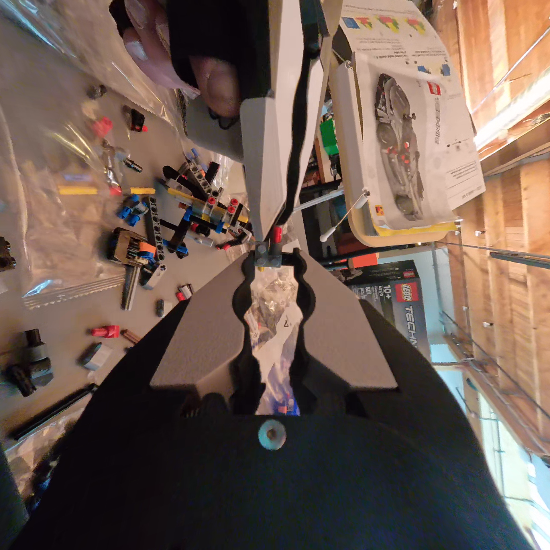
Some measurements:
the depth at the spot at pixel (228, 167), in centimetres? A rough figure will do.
Roughly 31 cm.
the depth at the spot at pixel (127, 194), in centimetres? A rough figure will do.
Roughly 18 cm.
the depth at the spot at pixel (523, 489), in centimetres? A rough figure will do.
Roughly 448 cm.
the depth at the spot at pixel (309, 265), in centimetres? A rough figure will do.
Roughly 12 cm.
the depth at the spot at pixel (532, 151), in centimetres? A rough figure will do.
Roughly 269 cm.
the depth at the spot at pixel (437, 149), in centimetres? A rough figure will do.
Roughly 40 cm.
